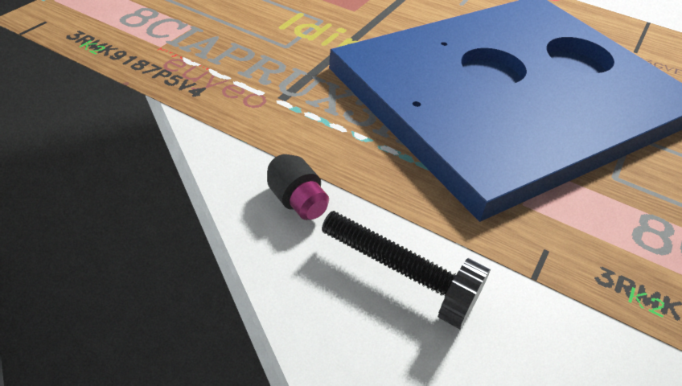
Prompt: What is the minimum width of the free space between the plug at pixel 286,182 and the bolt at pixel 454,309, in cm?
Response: Approximately 1 centimeter

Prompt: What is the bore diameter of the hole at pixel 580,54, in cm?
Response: Approximately 4 centimeters

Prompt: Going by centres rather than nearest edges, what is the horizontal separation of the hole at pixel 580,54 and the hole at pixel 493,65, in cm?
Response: Approximately 7 centimeters

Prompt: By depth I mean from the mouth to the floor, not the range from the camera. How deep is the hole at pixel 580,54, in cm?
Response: Approximately 1 centimeter

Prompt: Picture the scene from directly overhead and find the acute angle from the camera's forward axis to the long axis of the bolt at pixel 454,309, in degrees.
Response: Approximately 62°

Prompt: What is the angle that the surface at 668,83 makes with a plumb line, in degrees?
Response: Approximately 90°

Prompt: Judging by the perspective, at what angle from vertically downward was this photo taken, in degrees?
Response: Approximately 45°

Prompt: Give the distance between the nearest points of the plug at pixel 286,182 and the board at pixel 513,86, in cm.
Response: Approximately 6 centimeters

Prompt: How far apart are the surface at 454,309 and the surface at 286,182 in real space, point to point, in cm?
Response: Approximately 10 centimeters

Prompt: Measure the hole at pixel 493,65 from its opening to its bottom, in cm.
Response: Approximately 1 centimeter

